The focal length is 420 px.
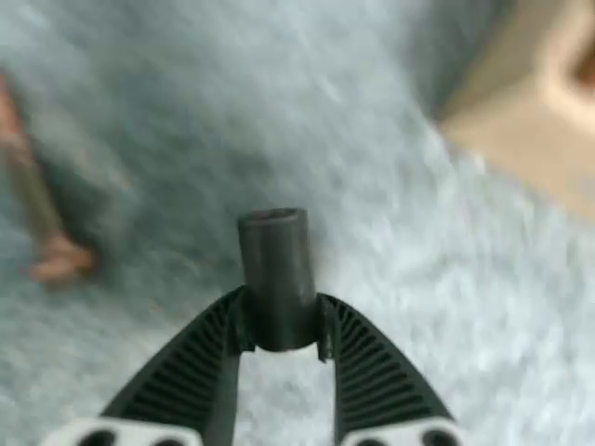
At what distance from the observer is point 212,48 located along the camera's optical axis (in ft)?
0.44

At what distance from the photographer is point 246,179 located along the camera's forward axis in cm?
13.3

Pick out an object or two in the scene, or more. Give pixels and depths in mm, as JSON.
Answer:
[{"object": "black sleeve", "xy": [274, 270], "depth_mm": 104}, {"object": "bolt", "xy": [36, 218], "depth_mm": 126}, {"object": "box", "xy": [522, 111], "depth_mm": 95}]

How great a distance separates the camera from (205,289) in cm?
13.2

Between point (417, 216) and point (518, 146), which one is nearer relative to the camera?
point (518, 146)

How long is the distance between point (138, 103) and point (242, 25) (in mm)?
41

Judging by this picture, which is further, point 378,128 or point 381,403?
point 378,128

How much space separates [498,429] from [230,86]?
141mm

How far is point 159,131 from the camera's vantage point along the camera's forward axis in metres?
0.13

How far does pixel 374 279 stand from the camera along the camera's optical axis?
0.14m

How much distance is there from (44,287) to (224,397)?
76 mm

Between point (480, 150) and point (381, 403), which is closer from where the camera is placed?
point (381, 403)

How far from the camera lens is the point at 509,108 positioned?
0.317ft

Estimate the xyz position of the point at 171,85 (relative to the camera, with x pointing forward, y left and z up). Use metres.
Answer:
(0.132, 0.043, 0.043)

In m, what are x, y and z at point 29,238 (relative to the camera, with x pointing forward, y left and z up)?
(0.129, 0.086, -0.005)

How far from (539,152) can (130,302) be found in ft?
0.41

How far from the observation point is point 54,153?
0.13 m

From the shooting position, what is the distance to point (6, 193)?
0.13m
